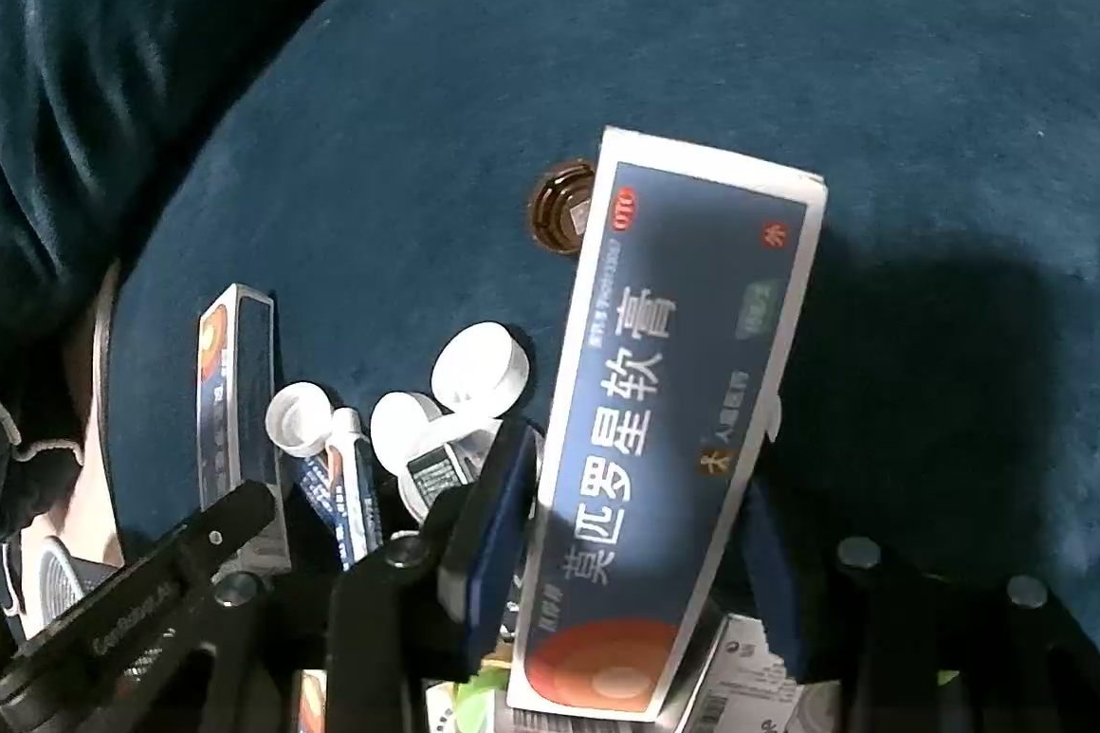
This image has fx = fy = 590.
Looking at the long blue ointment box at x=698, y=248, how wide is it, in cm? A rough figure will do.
4 centimetres
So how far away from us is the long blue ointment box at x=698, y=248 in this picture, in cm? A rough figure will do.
9 centimetres
